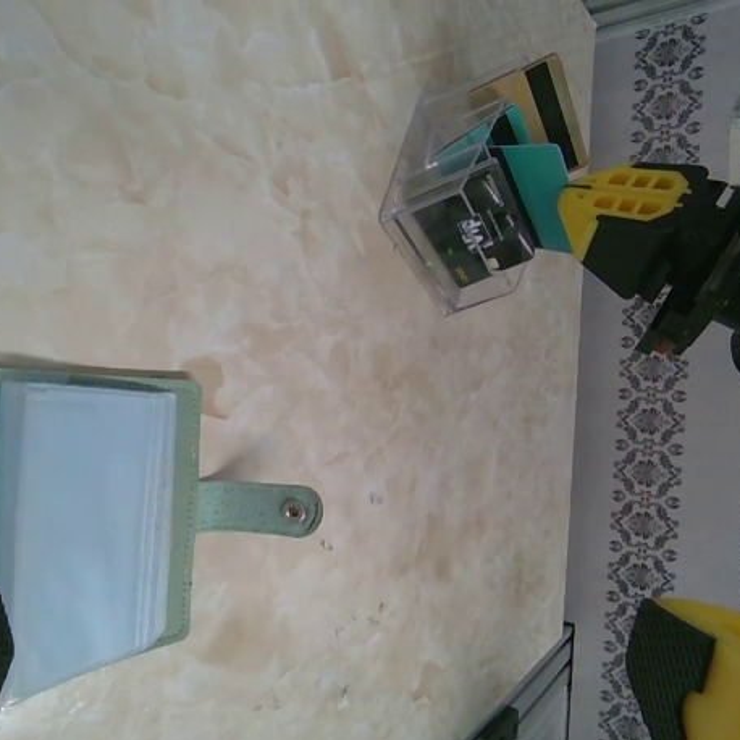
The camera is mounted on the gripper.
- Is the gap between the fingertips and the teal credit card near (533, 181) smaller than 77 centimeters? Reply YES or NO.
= YES
